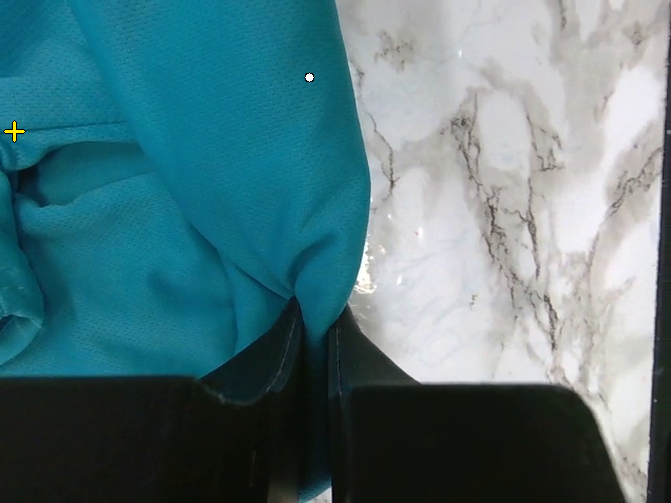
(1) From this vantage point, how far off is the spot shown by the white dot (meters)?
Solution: 0.110
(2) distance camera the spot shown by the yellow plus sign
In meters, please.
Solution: 0.120
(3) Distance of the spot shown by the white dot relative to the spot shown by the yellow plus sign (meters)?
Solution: 0.089
